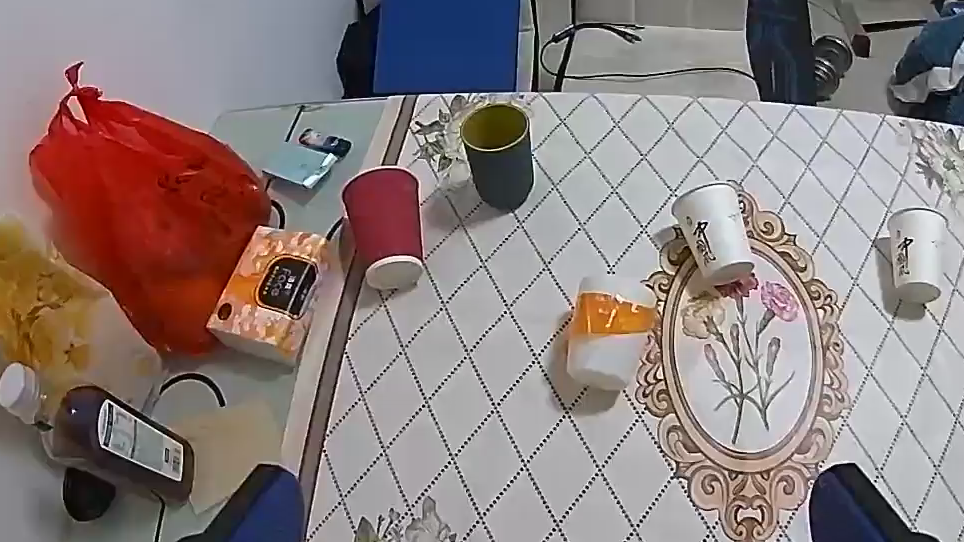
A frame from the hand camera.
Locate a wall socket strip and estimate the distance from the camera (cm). No wall socket strip visible.
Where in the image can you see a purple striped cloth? Not in the image.
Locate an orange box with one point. (x=277, y=291)
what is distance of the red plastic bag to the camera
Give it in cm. 54.0 cm.
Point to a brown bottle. (x=117, y=444)
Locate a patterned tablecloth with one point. (x=512, y=509)
